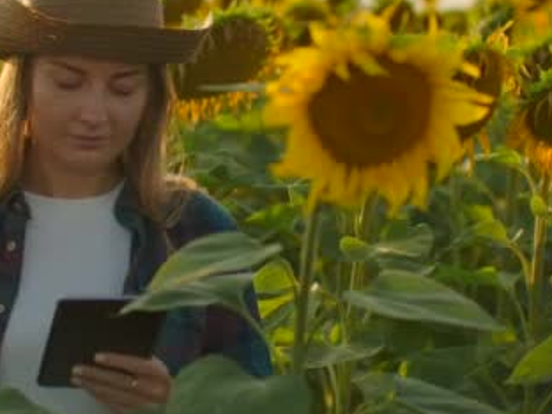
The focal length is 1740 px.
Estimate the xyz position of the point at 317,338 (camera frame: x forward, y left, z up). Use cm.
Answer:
(289, -7, -22)

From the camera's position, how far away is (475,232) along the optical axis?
11.3ft

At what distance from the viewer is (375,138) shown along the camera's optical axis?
221cm

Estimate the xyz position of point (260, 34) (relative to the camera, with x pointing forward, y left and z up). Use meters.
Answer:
(4.82, 0.04, 0.48)

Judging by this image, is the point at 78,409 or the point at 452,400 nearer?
the point at 452,400

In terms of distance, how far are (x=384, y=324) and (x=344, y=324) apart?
90 centimetres

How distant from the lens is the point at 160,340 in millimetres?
3230

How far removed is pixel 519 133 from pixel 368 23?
117cm

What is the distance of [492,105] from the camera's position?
321 centimetres

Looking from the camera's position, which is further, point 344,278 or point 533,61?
point 344,278

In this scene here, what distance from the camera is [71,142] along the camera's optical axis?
299 cm

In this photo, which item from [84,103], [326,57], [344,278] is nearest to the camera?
[326,57]

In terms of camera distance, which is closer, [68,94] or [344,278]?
[68,94]

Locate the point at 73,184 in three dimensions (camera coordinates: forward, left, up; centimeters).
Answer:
(321, 38, 4)

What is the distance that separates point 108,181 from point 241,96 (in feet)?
5.83

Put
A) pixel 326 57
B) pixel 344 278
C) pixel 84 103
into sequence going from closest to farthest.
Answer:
pixel 326 57 < pixel 84 103 < pixel 344 278

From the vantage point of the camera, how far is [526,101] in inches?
129

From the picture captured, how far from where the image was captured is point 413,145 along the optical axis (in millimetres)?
2244

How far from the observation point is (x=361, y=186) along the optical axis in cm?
224

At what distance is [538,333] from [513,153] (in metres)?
0.42

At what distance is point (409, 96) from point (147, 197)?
1082 mm

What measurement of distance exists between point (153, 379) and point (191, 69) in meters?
2.08

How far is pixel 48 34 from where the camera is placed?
302 cm
